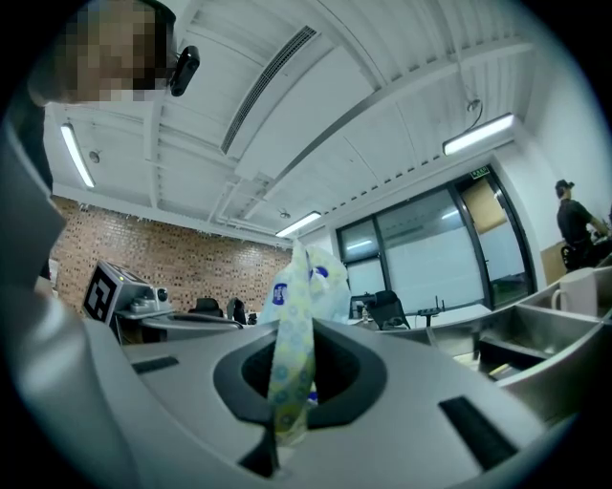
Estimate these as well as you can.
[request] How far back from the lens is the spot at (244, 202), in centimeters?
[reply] 273.2cm
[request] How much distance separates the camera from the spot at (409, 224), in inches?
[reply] 95.4in
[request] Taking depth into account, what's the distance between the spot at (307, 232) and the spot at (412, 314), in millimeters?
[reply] 3038mm
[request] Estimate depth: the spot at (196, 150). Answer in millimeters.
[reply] 1350mm
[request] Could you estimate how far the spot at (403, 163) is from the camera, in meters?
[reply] 1.986m
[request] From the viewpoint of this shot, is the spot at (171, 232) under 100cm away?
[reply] no
